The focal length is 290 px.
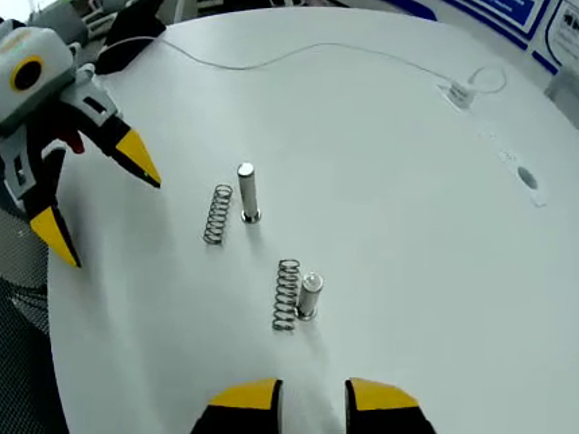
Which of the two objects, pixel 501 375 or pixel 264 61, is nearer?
pixel 501 375

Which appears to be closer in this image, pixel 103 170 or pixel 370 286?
pixel 370 286

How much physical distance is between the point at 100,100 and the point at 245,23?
1.628 ft

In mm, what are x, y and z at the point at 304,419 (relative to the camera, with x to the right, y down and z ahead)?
(8, 134, 154)

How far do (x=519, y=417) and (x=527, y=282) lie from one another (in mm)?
141

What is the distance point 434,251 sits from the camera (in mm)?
230

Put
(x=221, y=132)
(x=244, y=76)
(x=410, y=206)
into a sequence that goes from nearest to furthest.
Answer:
(x=410, y=206) < (x=221, y=132) < (x=244, y=76)

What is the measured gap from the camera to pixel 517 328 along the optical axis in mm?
187

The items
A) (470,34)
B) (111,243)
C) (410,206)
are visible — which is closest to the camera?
(111,243)

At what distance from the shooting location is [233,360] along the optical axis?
6.92 inches

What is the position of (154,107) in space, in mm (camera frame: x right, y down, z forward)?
(-185, -152, 336)

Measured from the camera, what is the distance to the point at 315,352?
18.1 centimetres

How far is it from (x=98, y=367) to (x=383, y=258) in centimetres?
25.1

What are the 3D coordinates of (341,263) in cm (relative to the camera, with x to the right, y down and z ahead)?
(4.1, 3.7, 22.1)

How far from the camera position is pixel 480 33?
1.559m

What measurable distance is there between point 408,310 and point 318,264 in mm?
81

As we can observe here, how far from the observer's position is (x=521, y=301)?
0.664 feet

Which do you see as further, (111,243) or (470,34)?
(470,34)

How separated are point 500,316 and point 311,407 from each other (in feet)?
0.612

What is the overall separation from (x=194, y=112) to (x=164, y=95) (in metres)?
0.080

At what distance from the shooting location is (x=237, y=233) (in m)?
0.232

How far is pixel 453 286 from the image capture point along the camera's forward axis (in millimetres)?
211

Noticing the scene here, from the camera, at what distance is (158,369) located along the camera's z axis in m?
0.168
